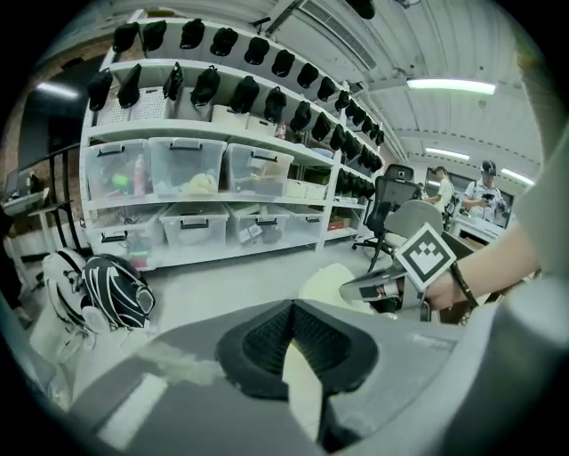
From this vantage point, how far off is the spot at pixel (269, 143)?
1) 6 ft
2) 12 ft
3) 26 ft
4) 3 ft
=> 4) 3 ft
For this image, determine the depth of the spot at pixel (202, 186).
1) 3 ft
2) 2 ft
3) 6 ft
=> 2) 2 ft
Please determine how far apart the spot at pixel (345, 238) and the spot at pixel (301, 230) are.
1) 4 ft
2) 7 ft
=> 1) 4 ft
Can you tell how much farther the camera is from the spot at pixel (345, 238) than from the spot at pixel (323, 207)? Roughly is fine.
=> 2 ft
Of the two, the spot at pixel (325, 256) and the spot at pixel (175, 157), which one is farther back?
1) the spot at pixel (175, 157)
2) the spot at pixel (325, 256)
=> 2) the spot at pixel (325, 256)
